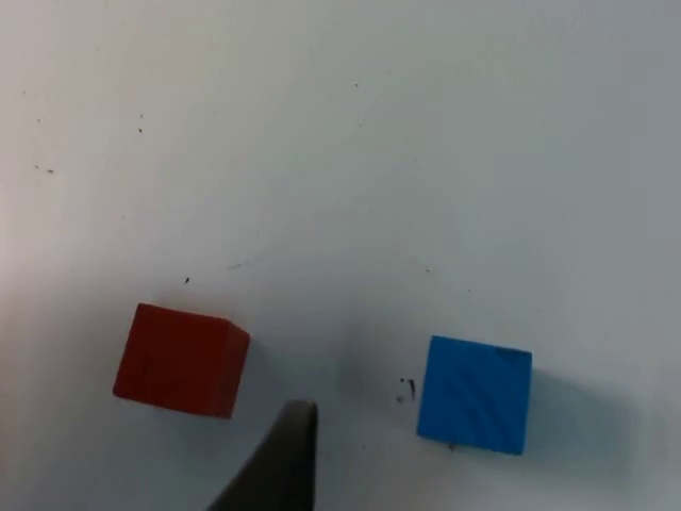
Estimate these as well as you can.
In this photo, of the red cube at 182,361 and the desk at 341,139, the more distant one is the desk.
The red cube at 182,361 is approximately 2.6 in in width.
